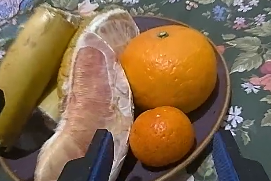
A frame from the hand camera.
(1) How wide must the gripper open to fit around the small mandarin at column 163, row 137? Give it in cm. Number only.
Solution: 3.7
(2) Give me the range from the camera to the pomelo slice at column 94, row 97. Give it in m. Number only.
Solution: 0.153
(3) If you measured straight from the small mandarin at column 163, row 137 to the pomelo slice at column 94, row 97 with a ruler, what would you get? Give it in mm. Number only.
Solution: 46
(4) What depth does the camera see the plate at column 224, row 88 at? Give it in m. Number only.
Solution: 0.186
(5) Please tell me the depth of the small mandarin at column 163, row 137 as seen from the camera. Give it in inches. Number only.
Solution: 5.7
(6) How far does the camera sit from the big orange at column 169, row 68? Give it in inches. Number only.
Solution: 6.4
